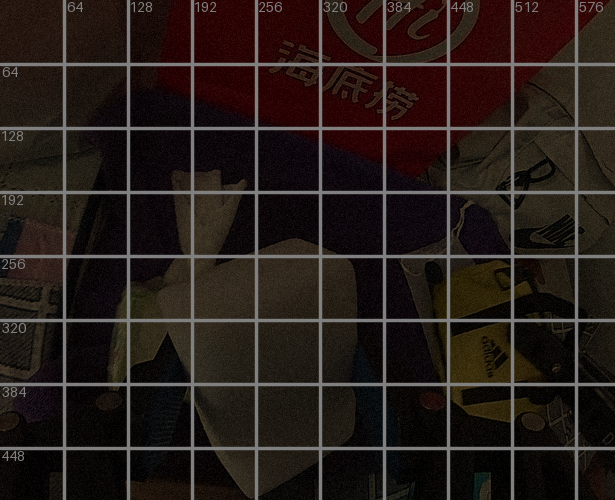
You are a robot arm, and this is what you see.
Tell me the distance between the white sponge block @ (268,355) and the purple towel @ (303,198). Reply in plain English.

They're about 17.5 centimeters apart.

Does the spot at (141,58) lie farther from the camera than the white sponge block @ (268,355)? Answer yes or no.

Yes

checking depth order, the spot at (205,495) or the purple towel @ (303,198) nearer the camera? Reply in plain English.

The spot at (205,495) is nearer.

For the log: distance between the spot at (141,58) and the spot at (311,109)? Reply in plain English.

Roughly 12.4 centimeters in a straight line.

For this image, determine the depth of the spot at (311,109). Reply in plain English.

About 22.5 centimeters from the camera.

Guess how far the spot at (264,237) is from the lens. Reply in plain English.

23.3 centimeters from the camera.

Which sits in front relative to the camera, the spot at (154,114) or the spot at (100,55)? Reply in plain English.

The spot at (100,55) sits closer.

